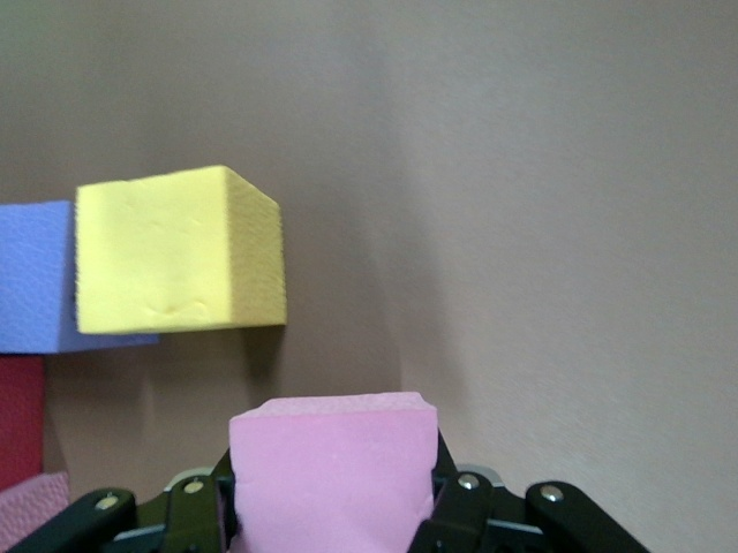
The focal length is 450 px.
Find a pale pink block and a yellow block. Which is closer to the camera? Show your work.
Pale pink block: pixel (331, 471), depth ≈ 12.2 cm
Yellow block: pixel (180, 248), depth ≈ 16.8 cm
Depths: 12.2 < 16.8
Closer: pale pink block
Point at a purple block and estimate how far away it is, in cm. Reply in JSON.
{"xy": [37, 230], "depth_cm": 17.6}
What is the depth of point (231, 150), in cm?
23.5
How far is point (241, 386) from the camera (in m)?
0.219
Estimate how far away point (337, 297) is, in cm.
21.8
